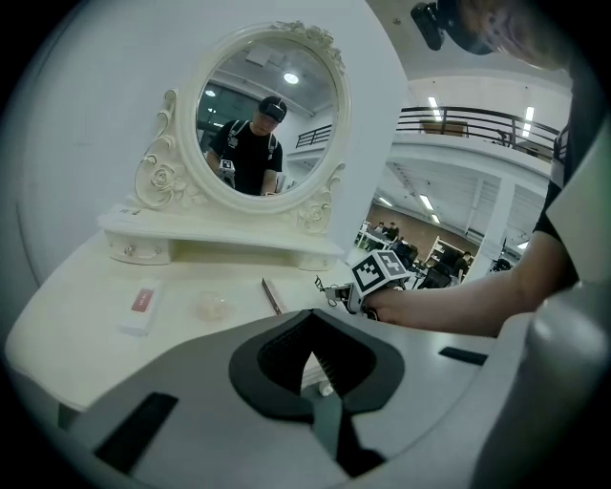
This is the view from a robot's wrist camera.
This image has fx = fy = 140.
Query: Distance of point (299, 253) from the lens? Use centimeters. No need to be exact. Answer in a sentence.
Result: Point (299, 253) appears at a camera distance of 51 cm.
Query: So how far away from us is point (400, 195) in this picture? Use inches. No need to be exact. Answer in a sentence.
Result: Point (400, 195) has a depth from the camera of 145 in.
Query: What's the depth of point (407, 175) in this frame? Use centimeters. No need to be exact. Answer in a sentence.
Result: The distance between the lens and point (407, 175) is 315 cm.
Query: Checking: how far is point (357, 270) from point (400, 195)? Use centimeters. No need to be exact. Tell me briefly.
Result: Straight-line distance, point (357, 270) to point (400, 195): 453 cm.
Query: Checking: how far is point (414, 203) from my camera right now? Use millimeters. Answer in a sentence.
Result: Point (414, 203) sits 3612 mm from the camera.
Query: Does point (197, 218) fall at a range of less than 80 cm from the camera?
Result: yes
